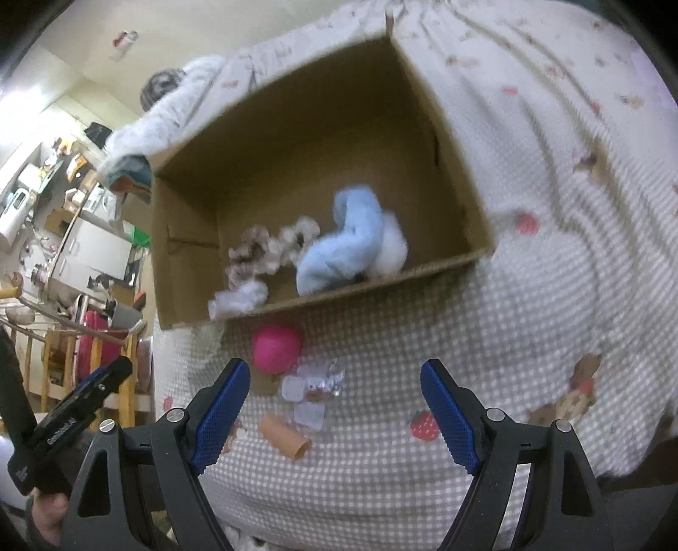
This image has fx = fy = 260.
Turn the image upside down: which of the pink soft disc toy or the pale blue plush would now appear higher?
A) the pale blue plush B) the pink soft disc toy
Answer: B
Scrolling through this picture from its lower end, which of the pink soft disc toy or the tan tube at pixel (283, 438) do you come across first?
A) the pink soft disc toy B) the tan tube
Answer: B
